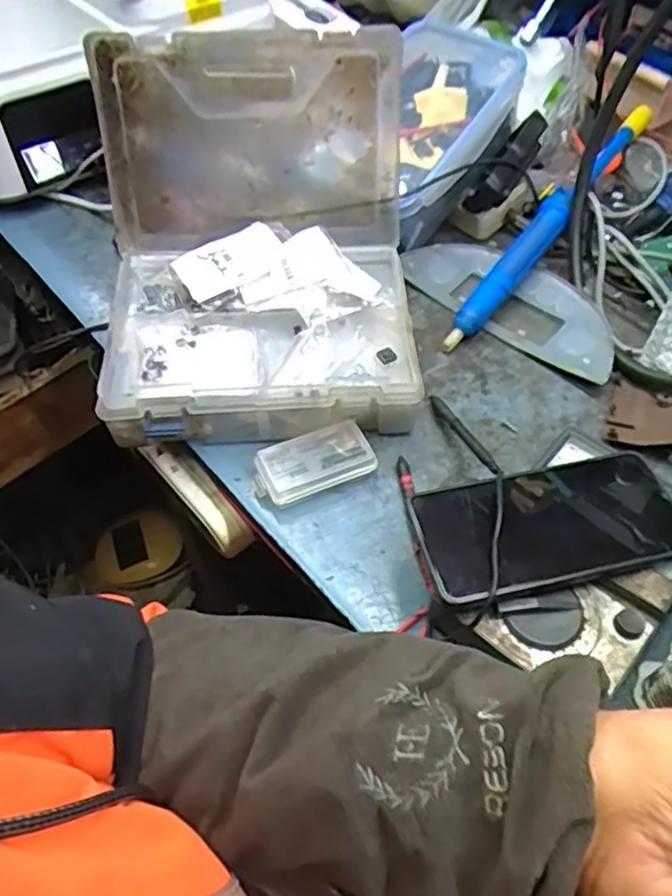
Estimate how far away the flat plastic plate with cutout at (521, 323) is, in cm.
58.9
